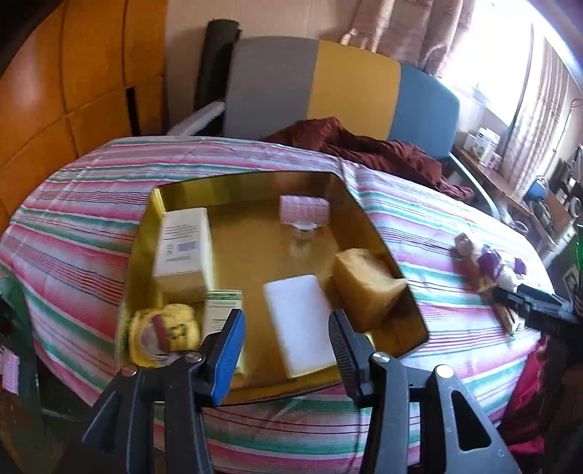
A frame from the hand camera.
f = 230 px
(1) When the tan sponge is pulled away from the yellow pouch, which side of the tan sponge goes last, right or left?
Solution: Left
(2) Is the cream box at (182, 252)'s pixel x-coordinate greater than half the image width?
Solution: No
(3) To slide the tan sponge until it touches the yellow pouch, which way, right or left, must the tan sponge be pushed as seen in the image?
Solution: Left
(4) Bucketing x into two bins where bin 0 is the right half, which does the part of the cream box at (182, 252) fall in, column 0 or column 1?
Solution: Column 1
